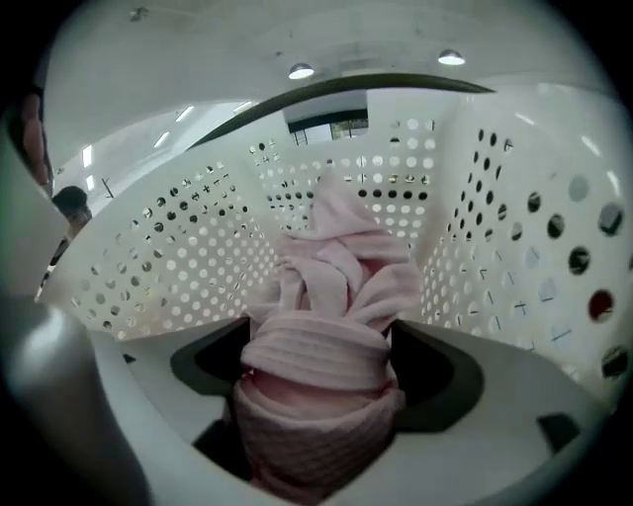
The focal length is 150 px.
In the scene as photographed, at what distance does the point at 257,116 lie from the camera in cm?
23.0

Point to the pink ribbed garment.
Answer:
(331,286)
